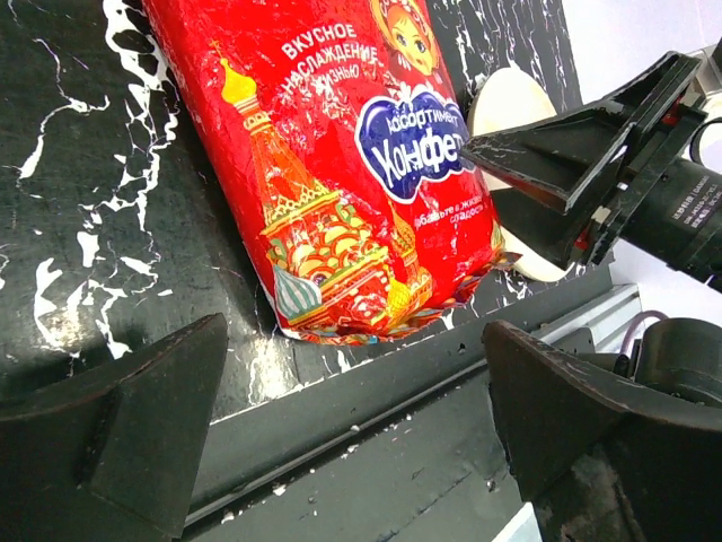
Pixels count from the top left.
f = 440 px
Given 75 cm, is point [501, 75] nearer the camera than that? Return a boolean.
true
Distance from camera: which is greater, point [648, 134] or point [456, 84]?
That's point [456, 84].
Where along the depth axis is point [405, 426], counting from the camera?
Close to 28.3 cm.
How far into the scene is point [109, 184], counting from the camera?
Close to 18.7 cm.
